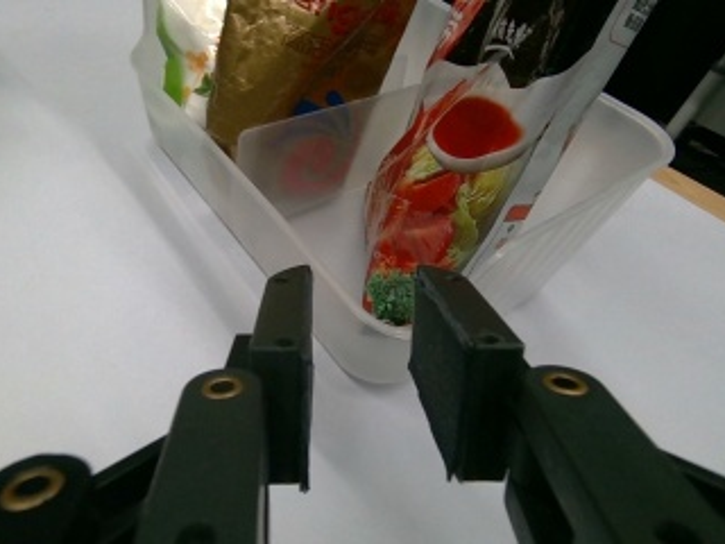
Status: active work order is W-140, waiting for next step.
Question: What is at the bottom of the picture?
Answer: A black two-fingered gripper

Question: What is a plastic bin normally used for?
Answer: Storing and organising items

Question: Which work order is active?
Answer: The active work order is W-140.

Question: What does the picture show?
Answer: A black two-fingered gripper is in front of a translucent plastic bin holding several colourful food-style packets on a white surface.

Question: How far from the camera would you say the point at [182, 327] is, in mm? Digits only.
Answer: 207

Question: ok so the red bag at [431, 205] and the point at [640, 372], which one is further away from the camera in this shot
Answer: point at [640, 372]

